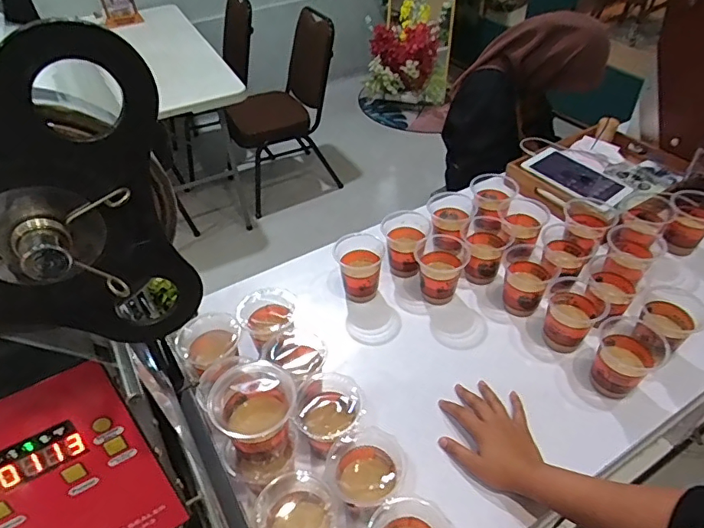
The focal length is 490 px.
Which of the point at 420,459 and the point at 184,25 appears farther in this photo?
the point at 184,25

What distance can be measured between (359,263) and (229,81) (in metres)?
1.367

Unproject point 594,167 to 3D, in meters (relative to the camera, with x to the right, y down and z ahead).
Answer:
(0.526, -0.209, 1.063)

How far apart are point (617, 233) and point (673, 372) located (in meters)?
0.250

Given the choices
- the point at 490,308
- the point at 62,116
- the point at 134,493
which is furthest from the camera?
the point at 490,308

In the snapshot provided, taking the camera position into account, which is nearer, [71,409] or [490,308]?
[71,409]

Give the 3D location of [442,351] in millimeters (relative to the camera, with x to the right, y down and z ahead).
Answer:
(147, 142, 799)

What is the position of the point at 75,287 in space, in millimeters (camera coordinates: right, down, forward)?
(-135, 11, 243)

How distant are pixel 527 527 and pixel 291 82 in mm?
2241

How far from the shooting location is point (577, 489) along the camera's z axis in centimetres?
55.7

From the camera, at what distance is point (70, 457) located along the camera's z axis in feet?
1.056

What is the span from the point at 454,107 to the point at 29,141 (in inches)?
53.61

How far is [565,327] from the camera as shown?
0.745 meters

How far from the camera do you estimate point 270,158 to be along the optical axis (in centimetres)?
265.1

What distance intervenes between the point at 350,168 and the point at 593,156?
1737 millimetres

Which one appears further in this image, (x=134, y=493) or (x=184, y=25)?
(x=184, y=25)

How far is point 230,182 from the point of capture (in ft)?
8.281

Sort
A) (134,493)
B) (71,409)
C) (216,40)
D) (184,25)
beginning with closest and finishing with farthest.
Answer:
(71,409), (134,493), (184,25), (216,40)

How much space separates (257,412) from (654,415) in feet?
1.853

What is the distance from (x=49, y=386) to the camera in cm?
30.2

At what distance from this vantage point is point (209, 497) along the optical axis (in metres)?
0.431

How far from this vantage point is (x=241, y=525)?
1.455 ft

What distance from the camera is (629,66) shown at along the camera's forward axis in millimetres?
2351
